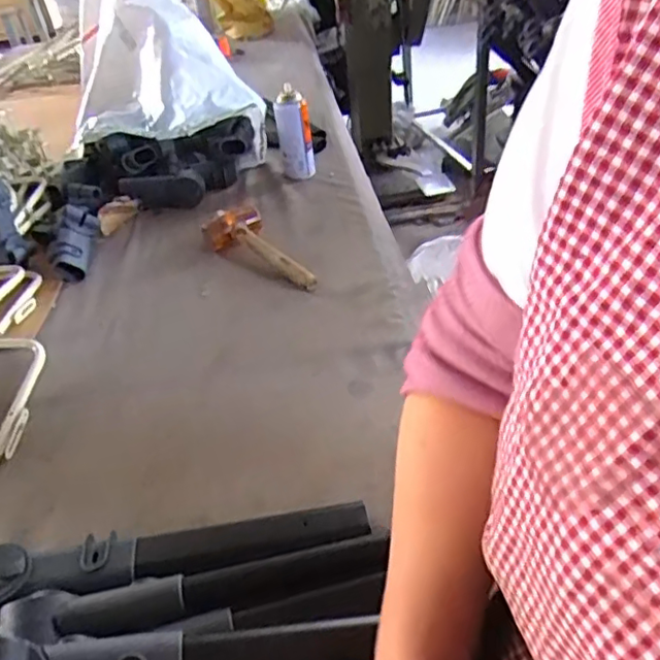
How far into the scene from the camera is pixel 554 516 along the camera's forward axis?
233mm

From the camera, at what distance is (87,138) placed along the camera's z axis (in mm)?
1314

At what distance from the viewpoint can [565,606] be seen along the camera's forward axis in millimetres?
230

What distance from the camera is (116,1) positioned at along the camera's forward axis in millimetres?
1592

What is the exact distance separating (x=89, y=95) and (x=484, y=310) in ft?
5.122

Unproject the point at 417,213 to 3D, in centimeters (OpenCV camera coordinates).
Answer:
(38.8, -51.6, 278.2)

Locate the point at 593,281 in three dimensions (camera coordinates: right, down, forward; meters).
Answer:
(0.097, -0.018, 0.230)

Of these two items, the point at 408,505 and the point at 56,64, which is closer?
the point at 408,505

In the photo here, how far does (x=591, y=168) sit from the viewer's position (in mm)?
225

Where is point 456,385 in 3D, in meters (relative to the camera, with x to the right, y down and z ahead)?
(0.075, 0.033, 0.371)

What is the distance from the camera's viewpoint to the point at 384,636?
355 mm

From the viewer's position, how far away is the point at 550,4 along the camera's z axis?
216.4 cm

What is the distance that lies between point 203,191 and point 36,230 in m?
0.334

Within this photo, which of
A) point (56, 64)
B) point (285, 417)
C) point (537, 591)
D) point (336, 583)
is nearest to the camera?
point (537, 591)

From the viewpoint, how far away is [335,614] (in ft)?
1.813

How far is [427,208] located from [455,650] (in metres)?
2.570

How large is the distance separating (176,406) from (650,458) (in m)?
0.670

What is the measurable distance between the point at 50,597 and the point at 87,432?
263 millimetres

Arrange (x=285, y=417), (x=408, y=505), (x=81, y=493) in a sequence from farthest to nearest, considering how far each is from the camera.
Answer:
(x=285, y=417)
(x=81, y=493)
(x=408, y=505)

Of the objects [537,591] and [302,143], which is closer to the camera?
[537,591]

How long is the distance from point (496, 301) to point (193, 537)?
0.426 m

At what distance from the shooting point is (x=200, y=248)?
44.31 inches
